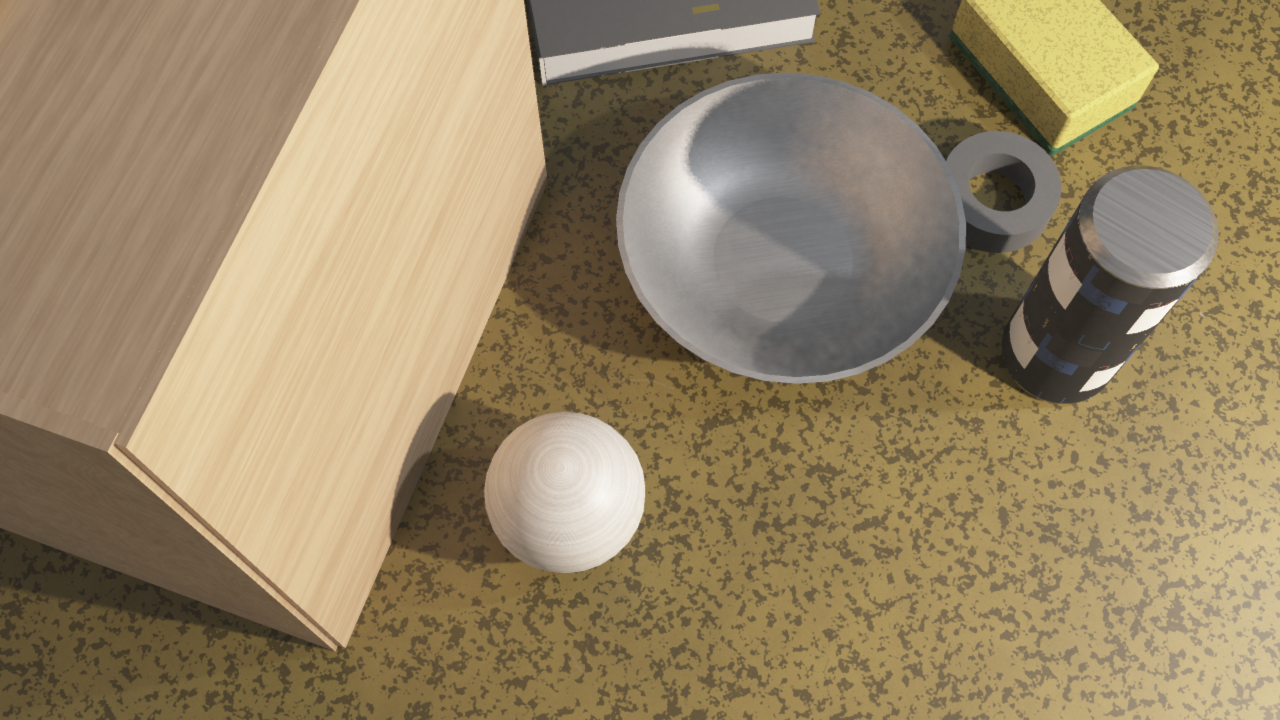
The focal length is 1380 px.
Prompt: hey which is further back, the bowl at <791, 228> or point <473, 88>
Response: the bowl at <791, 228>

Prompt: Checking: how far is the bowl at <791, 228> from the ball at <564, 492>?
Response: 19.5 centimeters

Prompt: How far from the camera would you say the can at <1108, 282> is?
Response: 52.9 centimeters

Prompt: Distance of the ball at <564, 492> from the lens?
Response: 55.6 centimeters

Prompt: Point <1278, 253> — depth?
Response: 67.0 centimeters

